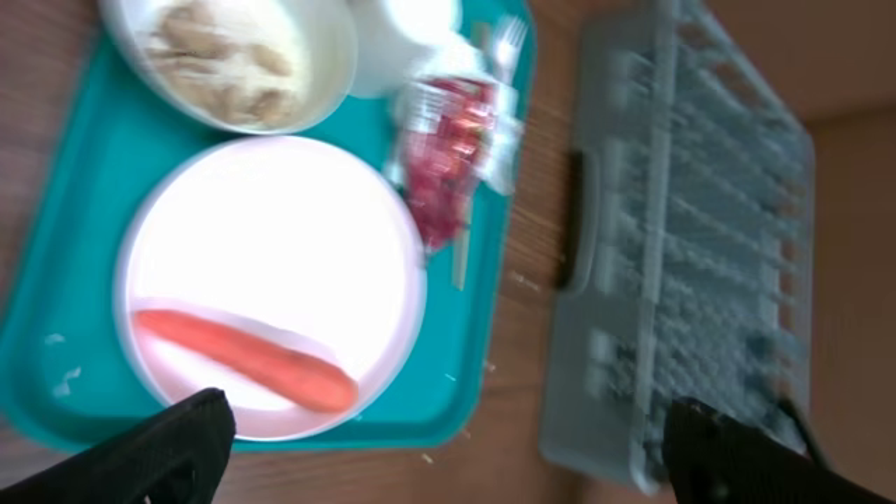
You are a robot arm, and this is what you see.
**Question:** Give me the range from the camera to the fork.
(A) 0.424 m
(B) 0.193 m
(C) 0.286 m
**Answer:** A

**Question:** How wide is the carrot, so I know how far to open the claw in m?
**Answer:** 0.021 m.

**Question:** How much length does the carrot have?
(A) 0.087 m
(B) 0.122 m
**Answer:** B

**Question:** Tell me the distance from the viewpoint to the carrot.
(A) 0.060 m
(B) 0.265 m
(C) 0.126 m
**Answer:** B

